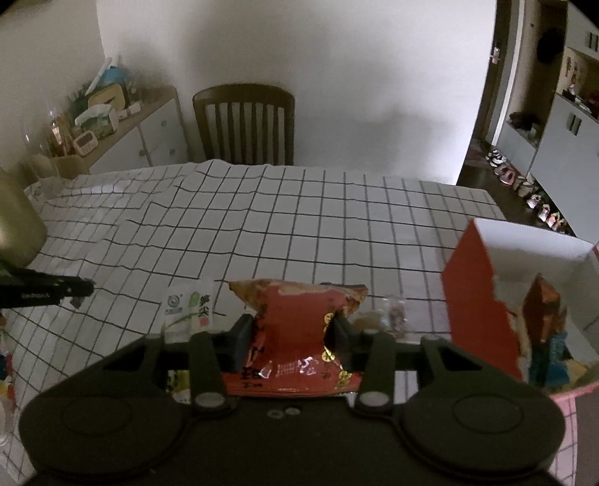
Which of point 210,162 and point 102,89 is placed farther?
point 102,89

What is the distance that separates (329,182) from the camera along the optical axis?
0.495 meters

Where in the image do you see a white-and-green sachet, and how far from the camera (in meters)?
(188, 310), 0.322 meters

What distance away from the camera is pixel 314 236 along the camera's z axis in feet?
1.325

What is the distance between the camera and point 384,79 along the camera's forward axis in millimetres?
871

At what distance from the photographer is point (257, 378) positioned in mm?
121

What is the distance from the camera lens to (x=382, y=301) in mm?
328

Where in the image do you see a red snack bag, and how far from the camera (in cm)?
[295, 332], 12.6 cm

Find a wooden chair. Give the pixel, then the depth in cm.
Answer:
(243,123), 104.7 cm

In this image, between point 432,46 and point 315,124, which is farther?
point 315,124

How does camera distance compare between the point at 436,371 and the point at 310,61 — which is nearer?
the point at 436,371

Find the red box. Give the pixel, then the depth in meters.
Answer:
(483, 310), 0.228 meters

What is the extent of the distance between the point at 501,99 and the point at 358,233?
283.8 centimetres

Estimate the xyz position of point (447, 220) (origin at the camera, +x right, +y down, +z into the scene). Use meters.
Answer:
(0.266, -0.061, 0.426)

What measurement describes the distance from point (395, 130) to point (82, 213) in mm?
1126

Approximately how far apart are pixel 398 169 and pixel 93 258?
1195 millimetres

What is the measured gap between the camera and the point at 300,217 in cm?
43.1

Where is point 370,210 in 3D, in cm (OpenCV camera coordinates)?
(12.6, -7.3, 44.0)

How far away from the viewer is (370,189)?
0.481 m

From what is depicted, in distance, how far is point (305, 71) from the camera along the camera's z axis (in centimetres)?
89.2

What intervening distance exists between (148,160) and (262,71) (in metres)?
0.550

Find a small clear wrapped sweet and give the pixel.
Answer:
(392,314)
